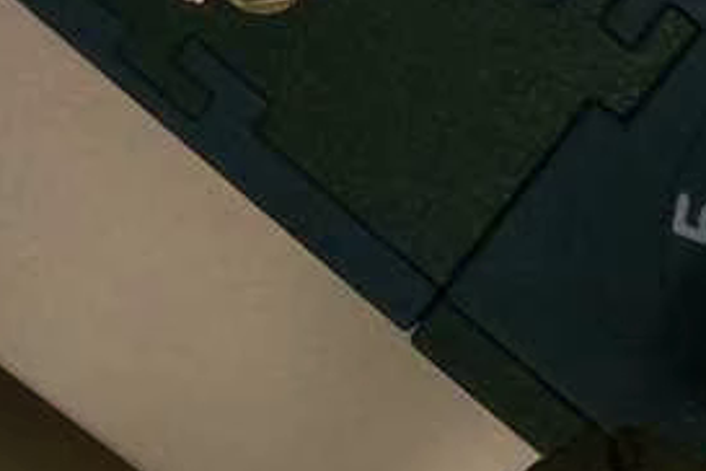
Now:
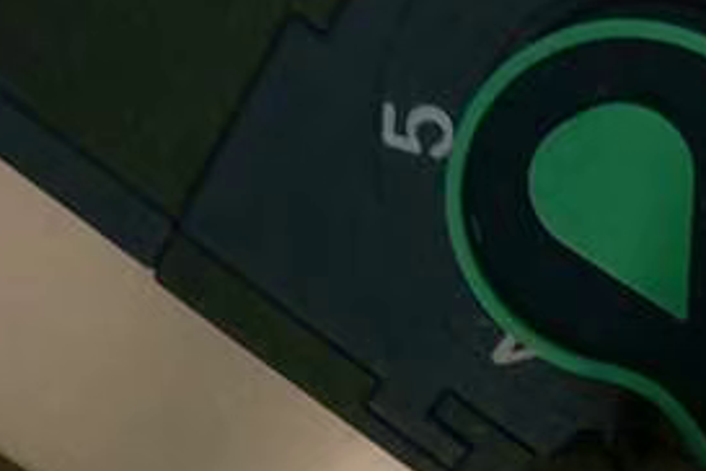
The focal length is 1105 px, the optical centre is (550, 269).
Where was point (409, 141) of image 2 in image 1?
[700, 231]
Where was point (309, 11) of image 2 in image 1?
[611, 98]
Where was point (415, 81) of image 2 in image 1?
out of view
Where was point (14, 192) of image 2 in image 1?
[192, 222]
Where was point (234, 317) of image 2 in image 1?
[488, 385]
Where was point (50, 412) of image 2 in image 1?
[201, 439]
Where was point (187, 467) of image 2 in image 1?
out of view
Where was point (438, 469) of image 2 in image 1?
out of view
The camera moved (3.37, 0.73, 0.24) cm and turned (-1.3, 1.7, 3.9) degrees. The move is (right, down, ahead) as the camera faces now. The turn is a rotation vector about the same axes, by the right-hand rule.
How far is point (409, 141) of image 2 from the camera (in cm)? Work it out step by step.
Same point in image 1: (700, 231)
Lens distortion: small
With the camera's turn undone = (700, 231) rotated by (1.3, -1.7, -3.9) degrees = (663, 197)
Disparity in x = 663 − 409 = 254 px
Pixels from centre = 663 − 550 = 113 px
Depth = (focal length × move right − pixels from centre × move ahead) ÷ disparity = (1105 × 3.37 − 113 × 0.24) ÷ 254 = (3723.85 − 27.12) ÷ 254 = 3696.73 ÷ 254 = 14.6 cm
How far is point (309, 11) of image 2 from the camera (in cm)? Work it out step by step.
Same point in image 1: (611, 98)
Lens distortion: small
With the camera's turn undone = (611, 98) rotated by (1.3, -1.7, -3.9) degrees = (566, 70)
Disparity in x = 566 − 309 = 257 px
Pixels from centre = 566 − 550 = 16 px
Depth = (focal length × move right − pixels from centre × move ahead) ÷ disparity = (1105 × 3.37 − 16 × 0.24) ÷ 257 = (3723.85 − 3.84) ÷ 257 = 3720.01 ÷ 257 = 14.5 cm
